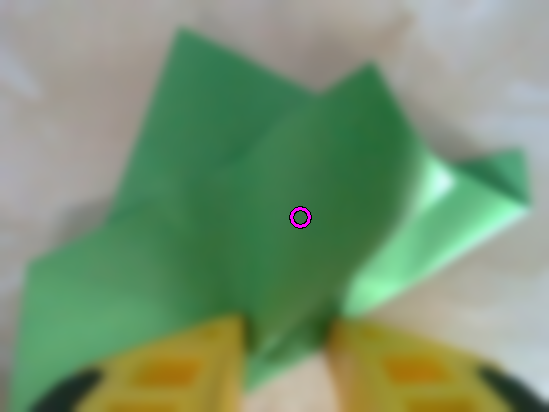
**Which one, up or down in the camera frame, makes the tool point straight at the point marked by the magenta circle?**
Up

